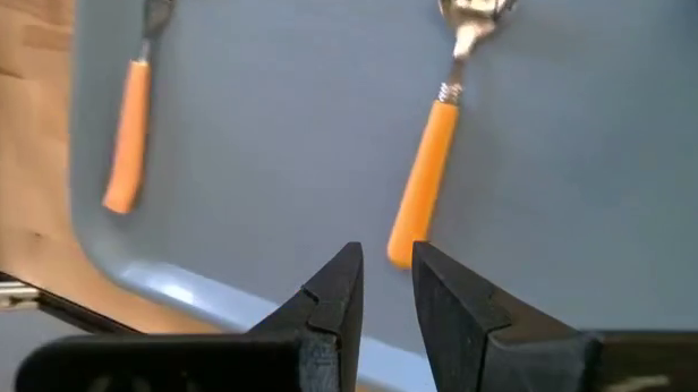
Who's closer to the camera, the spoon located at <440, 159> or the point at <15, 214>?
The spoon located at <440, 159>.
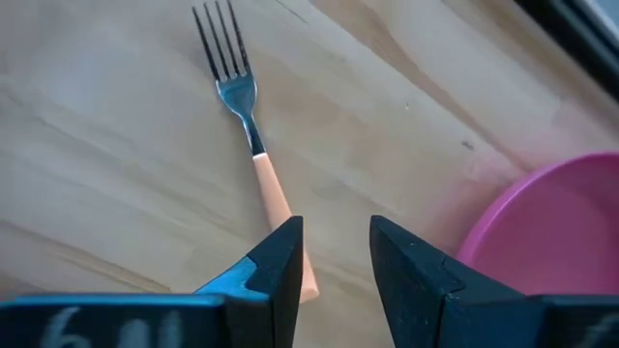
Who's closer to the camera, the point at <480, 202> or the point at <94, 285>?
The point at <94, 285>.
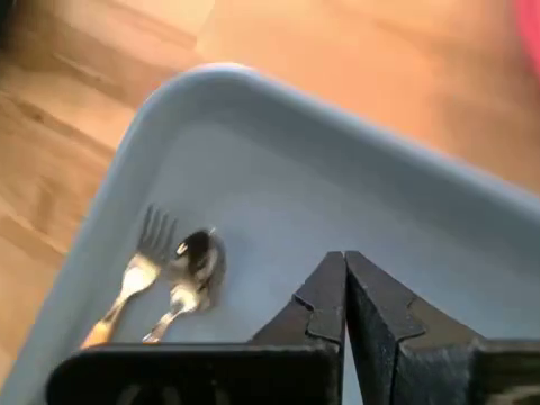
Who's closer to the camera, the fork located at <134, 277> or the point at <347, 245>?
The point at <347, 245>.
